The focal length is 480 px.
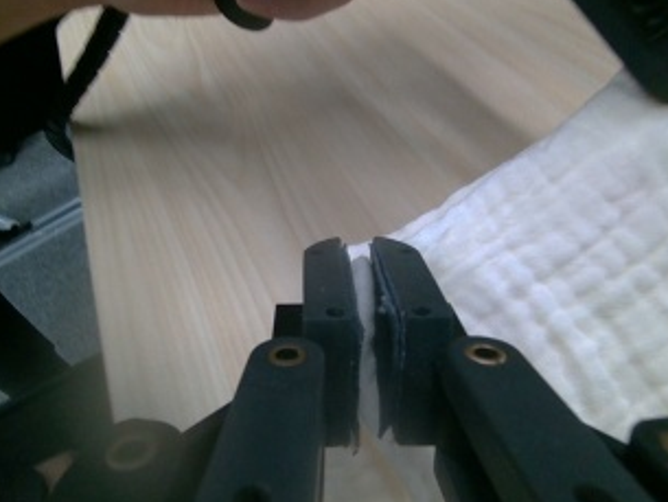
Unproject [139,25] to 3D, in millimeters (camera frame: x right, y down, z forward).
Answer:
(-126, -146, 300)

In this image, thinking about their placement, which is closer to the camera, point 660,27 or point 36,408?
point 660,27

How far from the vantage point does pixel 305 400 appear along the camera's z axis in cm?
6.1

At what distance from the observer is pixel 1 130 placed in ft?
4.423

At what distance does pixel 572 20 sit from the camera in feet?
0.672

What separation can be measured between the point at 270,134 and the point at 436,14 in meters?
0.102

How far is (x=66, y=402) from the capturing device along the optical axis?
333 mm

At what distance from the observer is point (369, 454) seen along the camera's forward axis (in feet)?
0.411

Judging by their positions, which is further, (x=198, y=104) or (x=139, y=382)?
(x=198, y=104)

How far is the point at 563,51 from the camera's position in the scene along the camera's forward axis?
196mm

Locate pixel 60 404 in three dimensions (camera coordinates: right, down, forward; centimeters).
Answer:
(-19.8, 11.1, 33.4)

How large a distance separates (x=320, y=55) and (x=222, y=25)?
7.9 cm

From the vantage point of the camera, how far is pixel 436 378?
2.99 inches

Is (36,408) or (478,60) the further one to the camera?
(36,408)

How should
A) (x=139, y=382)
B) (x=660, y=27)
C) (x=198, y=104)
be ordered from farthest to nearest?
(x=198, y=104)
(x=139, y=382)
(x=660, y=27)

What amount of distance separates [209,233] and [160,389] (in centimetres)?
6.3

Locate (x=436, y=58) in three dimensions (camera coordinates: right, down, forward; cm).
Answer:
(4.6, -8.6, 21.3)

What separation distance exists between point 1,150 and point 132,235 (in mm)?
1544

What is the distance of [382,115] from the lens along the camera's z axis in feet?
0.660

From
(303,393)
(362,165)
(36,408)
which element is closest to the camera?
(303,393)

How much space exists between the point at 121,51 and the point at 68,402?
244 mm

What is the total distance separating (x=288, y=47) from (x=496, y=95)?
113 millimetres

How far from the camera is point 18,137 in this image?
1386 mm
